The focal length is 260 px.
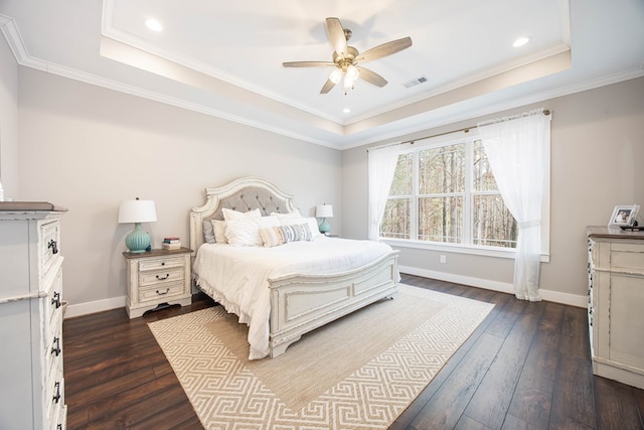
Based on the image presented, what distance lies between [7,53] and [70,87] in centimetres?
54

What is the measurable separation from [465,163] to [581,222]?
1.55 metres

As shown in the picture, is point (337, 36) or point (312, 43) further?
point (312, 43)

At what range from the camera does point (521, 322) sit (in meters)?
2.70

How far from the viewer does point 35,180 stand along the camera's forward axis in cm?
259

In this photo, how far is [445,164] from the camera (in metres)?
4.29

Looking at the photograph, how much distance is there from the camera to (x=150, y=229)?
128 inches

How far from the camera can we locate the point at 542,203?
10.8 feet

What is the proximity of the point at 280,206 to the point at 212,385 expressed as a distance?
3042 mm

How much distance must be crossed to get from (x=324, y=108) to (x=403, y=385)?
3.88m

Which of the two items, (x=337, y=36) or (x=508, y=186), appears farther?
(x=508, y=186)

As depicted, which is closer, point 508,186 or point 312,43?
point 312,43

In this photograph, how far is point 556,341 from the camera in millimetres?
2312

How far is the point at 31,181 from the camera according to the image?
8.43 ft

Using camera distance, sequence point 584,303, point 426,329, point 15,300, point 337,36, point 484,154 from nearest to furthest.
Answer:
point 15,300 < point 337,36 < point 426,329 < point 584,303 < point 484,154

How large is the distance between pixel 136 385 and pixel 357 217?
440 cm

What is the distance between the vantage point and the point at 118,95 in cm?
302

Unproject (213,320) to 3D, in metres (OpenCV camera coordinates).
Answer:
(-1.15, 1.13, 2.76)

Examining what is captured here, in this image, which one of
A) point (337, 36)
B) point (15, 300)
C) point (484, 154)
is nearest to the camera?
point (15, 300)

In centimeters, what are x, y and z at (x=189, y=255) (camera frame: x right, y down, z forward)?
(-161, 49, 315)

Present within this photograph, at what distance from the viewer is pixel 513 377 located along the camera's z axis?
6.11 ft

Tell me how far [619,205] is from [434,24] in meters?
2.74

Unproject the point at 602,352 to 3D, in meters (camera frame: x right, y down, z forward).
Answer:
(1.99, 0.98, 1.84)
